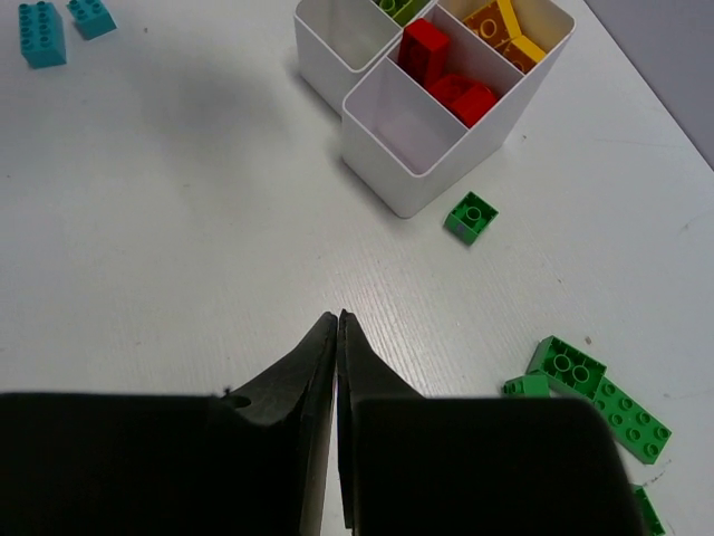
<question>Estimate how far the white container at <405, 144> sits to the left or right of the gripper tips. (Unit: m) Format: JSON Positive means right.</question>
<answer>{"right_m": 0.048}</answer>
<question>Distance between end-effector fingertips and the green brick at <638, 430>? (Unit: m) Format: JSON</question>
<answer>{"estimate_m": 0.302}</answer>
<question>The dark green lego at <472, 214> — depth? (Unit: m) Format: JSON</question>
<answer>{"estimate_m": 0.387}</answer>
